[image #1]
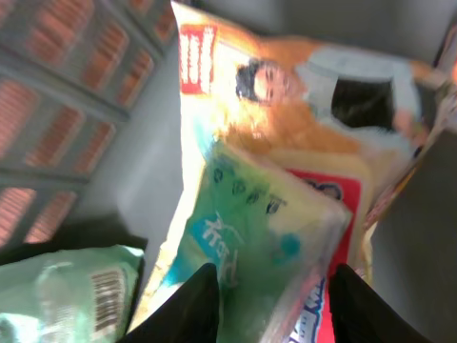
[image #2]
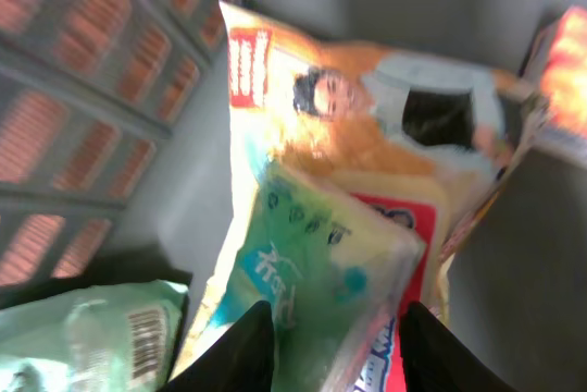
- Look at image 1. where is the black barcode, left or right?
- left
